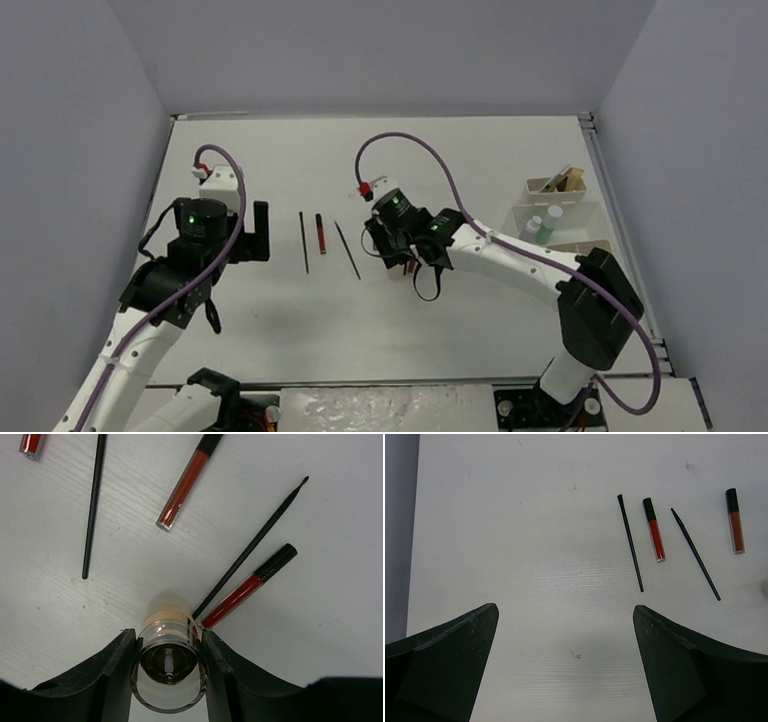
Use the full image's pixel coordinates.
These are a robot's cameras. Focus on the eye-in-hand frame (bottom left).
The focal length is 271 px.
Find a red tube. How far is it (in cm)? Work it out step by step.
Position in the image: (246, 587)
Endpoints: (204, 626), (293, 546)
Span in the image = sqrt((293 - 204)^2 + (626 - 546)^2) = 120 px
Real span: about 10.0 cm
Depth = focal length * real span / span in the image = 271 * 10.0 / 120 = 22.6 cm
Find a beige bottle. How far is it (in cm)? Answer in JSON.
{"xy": [169, 664], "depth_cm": 12.2}
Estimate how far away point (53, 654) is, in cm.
24.1
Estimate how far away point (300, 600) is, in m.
0.242
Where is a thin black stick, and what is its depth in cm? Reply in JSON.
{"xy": [250, 550], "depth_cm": 23.0}
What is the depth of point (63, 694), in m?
0.061
